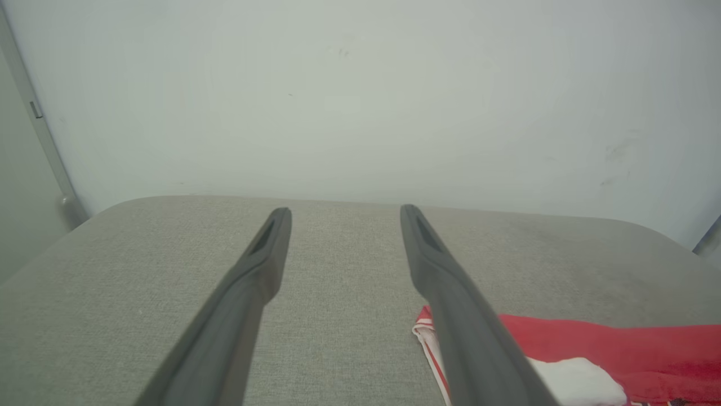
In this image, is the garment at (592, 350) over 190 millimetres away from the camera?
Yes.
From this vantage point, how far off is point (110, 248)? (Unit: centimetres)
Looks like 35.5 centimetres.
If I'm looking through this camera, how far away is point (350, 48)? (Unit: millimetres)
About 558 millimetres.
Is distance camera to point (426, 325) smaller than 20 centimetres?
No.
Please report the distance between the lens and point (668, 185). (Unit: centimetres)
That's 75.8 centimetres.
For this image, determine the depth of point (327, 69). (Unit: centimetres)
Point (327, 69) sits about 57.4 centimetres away.
